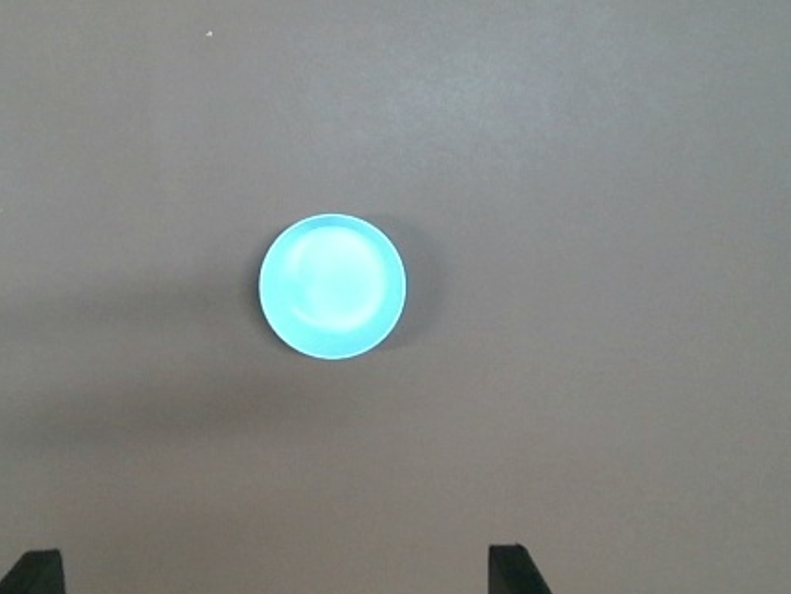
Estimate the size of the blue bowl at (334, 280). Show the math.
Actual span ≈ 12.2 cm
Opposite edges: (259, 286), (404, 286)
Span in pixels = 404 − 259 = 145 px
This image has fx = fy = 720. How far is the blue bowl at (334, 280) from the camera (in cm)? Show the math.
Depth = focal length × actual span ÷ span in pixels = 720 × 12.2 ÷ 145 = 60.6 cm
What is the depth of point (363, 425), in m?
0.654
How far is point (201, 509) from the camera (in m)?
0.674
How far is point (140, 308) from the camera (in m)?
0.642
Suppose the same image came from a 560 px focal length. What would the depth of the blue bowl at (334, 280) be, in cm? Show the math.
Depth = focal length × actual span ÷ span in pixels = 560 × 12.2 ÷ 145 = 47.1 cm
